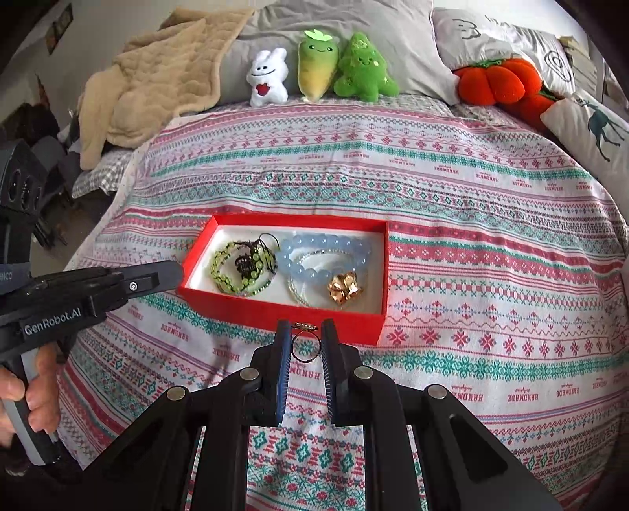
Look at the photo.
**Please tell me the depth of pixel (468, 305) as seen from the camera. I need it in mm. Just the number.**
193

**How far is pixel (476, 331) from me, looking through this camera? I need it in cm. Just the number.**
17.2

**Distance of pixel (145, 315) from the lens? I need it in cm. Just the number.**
23.3

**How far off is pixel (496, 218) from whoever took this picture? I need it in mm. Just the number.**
243

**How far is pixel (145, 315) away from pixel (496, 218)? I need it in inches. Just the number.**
17.9

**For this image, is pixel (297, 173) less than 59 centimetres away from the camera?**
Yes

